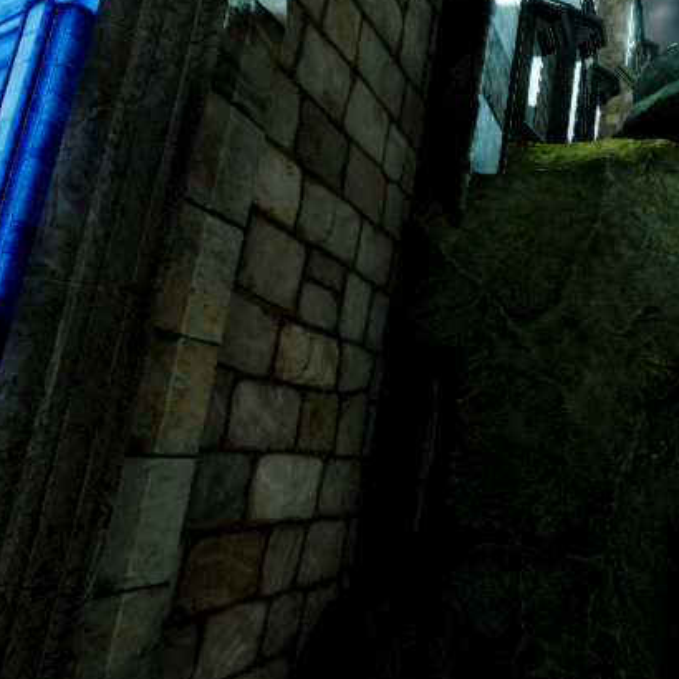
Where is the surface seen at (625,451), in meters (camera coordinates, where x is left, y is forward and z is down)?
(-1.23, 2.26, 0.48)

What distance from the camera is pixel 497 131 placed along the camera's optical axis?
376 cm

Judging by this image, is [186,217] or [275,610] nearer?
[186,217]

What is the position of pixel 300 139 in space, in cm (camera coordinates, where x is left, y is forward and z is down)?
(18, 245, -93)

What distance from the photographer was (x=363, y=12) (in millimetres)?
2820

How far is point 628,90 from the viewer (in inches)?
737

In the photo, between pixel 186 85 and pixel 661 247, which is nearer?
pixel 186 85

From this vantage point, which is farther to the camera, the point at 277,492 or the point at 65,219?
the point at 277,492

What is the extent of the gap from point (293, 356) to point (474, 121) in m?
1.95

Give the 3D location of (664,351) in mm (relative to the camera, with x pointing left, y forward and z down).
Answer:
(-1586, 2553, 60)

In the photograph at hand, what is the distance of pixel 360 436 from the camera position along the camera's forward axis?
310cm

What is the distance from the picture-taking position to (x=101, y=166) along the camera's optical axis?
1.78 meters

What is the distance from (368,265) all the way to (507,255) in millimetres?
787

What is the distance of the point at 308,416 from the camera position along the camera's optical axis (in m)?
2.66

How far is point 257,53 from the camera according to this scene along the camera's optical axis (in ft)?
6.82

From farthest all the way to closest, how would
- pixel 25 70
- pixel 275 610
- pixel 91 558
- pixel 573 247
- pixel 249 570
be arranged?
pixel 25 70
pixel 573 247
pixel 275 610
pixel 249 570
pixel 91 558

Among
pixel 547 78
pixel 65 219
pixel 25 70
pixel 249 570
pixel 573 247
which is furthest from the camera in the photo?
pixel 547 78

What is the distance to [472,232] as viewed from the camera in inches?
124

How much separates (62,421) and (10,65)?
5.62 m

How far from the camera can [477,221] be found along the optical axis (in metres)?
3.20

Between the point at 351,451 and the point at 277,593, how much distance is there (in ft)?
2.75

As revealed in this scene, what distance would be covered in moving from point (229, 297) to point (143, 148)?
597 mm

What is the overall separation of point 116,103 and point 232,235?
583 millimetres
